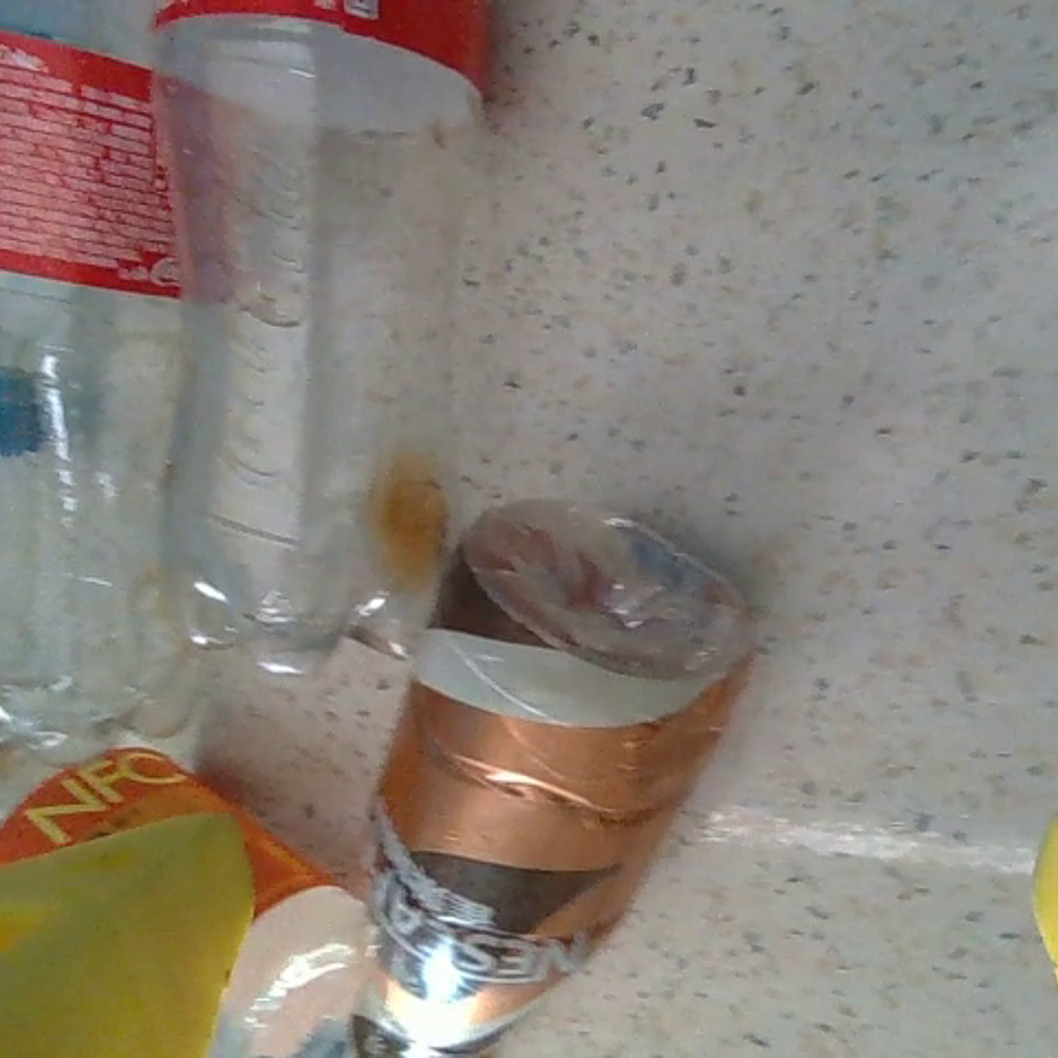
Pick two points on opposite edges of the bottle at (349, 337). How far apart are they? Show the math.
True size ≈ 5.2 cm
Edge pixels: (184, 337), (448, 337)
Size in the image = 448 − 184 = 264 px
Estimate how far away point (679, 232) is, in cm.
17.9
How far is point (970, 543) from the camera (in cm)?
16.3
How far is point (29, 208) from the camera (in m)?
0.174
